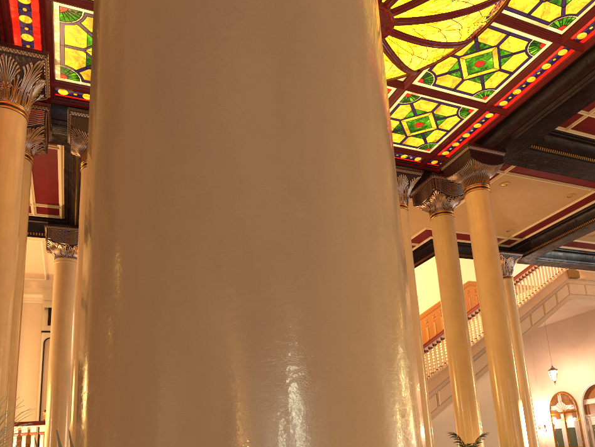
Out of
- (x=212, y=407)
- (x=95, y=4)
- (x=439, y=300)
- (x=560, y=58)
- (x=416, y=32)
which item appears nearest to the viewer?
(x=212, y=407)

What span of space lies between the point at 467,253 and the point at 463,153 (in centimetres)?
472

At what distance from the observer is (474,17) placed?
17.7 ft

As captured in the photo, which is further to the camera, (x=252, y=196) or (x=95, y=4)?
(x=95, y=4)

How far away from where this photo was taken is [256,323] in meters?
0.44

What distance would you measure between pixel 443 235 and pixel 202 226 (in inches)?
310

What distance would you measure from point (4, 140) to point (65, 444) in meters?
4.79

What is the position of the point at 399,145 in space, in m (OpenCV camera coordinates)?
(1.45, -1.10, 8.00)

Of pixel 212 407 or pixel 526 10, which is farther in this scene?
pixel 526 10

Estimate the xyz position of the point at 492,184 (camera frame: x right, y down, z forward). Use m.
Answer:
(3.30, -0.68, 9.28)

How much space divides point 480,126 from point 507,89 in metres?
0.85

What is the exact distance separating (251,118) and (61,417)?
883cm

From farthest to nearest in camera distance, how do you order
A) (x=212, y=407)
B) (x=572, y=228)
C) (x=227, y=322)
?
(x=572, y=228), (x=227, y=322), (x=212, y=407)

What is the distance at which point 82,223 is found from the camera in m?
6.24

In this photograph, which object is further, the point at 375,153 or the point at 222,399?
the point at 375,153

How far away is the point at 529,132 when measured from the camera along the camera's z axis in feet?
24.0

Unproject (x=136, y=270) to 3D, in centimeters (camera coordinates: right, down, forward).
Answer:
(-14, 4, 48)

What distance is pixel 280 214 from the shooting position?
0.48 m

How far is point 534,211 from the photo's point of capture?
34.2ft

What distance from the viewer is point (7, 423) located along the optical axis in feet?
17.0

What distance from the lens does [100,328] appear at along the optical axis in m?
0.49

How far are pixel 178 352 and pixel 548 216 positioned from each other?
11370mm

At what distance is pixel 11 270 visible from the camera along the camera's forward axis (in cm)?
500
